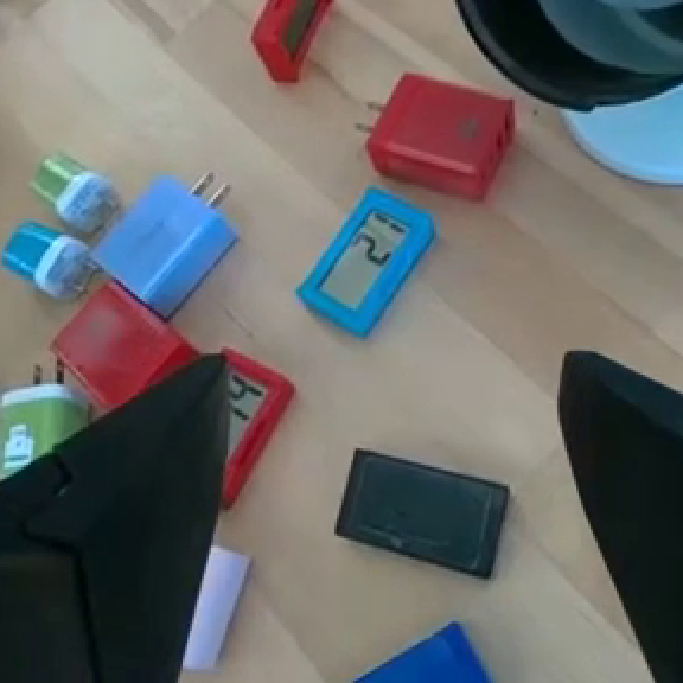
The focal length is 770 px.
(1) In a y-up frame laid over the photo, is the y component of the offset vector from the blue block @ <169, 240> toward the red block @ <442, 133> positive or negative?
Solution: positive
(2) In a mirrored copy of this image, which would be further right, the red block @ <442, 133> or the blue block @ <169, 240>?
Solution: the blue block
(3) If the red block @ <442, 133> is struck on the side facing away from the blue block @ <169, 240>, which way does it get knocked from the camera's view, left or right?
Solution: left
